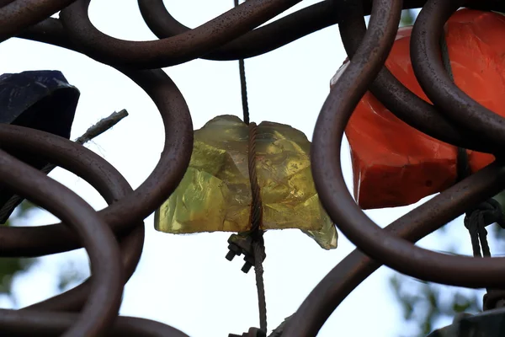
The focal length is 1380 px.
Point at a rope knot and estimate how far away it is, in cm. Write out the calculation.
Position in the image: (481, 223)
Edges: (474, 255), (491, 199)
Span in the image = sqrt((491 - 474)^2 + (255 - 199)^2) = 59 px
True span: about 6.0 cm
Distance = focal length * true span / span in the image = 1380 * 6.0 / 59 = 140.3 cm
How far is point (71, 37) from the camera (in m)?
1.317
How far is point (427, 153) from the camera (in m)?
1.352
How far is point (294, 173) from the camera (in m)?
1.469
